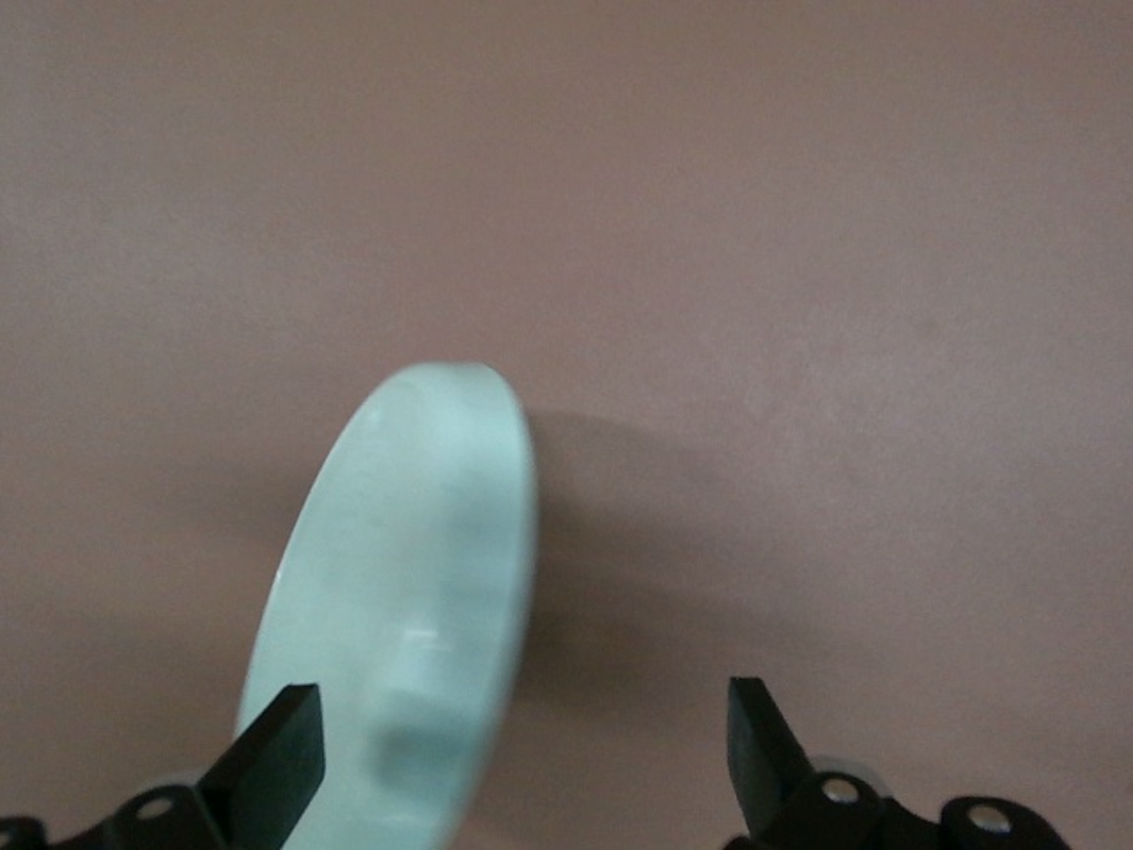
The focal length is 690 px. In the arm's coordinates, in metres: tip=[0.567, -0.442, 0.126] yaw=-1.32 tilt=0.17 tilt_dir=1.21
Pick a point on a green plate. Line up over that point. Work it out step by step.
Green plate: at (415, 583)
Going straight down, the gripper lands at: (591, 579)
Offset right in the image: about -0.031 m
Offset up in the image: about 0.023 m
Image right, in the arm's axes = (cos(yaw), sin(yaw)) = (cos(-1.32), sin(-1.32)) = (0.248, -0.969)
Image up, in the arm's axes = (-sin(yaw), cos(yaw)) = (0.969, 0.248)
Move = offset right * image right + offset up * image up = -0.031 * (0.248, -0.969) + 0.023 * (0.969, 0.248) = (0.015, 0.036) m
New position = tip + move = (0.567, -0.442) + (0.015, 0.036) = (0.582, -0.406) m
Length of the move = sqrt(0.015^2 + 0.036^2) = 0.039 m
Already lined up (within 0.02 m)? 0.039 >= 0.02, so no
